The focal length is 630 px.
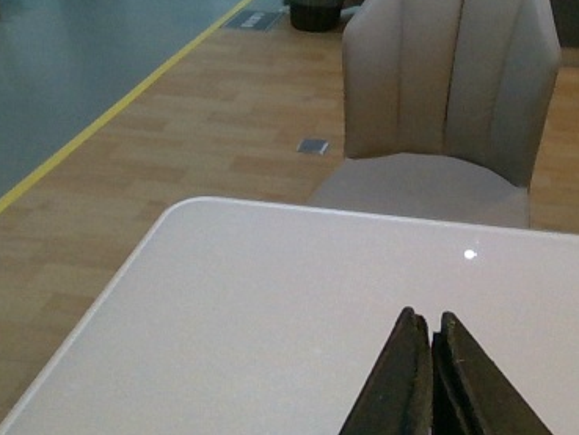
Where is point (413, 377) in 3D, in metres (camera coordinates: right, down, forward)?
(0.016, 0.020, 0.079)

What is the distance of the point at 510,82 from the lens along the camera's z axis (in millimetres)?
1049

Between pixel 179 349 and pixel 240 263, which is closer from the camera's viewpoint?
pixel 179 349

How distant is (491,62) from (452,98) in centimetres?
10.0

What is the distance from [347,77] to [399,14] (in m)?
0.144

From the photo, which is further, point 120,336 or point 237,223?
point 237,223

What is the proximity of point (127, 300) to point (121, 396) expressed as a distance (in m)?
0.125

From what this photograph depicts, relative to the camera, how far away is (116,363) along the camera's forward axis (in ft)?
1.878

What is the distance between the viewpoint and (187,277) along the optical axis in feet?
2.209

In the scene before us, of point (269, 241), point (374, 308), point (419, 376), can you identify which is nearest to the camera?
point (419, 376)

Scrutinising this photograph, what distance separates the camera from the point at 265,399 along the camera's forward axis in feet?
1.729

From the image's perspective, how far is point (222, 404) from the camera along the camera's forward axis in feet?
1.726

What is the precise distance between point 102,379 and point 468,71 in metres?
0.819

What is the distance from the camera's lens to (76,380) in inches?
21.94

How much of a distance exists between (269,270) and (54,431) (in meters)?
0.253

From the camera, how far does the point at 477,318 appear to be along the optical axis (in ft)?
1.959

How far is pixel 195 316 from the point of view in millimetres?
623

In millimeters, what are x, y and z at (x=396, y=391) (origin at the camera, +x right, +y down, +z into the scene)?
(13, 21, 77)

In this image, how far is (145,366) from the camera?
1.867 feet

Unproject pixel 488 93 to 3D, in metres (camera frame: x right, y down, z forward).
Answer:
(0.360, -0.224, 1.092)

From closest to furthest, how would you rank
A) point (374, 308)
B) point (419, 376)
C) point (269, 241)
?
point (419, 376), point (374, 308), point (269, 241)

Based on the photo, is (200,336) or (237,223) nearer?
(200,336)

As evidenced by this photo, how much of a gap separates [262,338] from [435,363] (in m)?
0.518
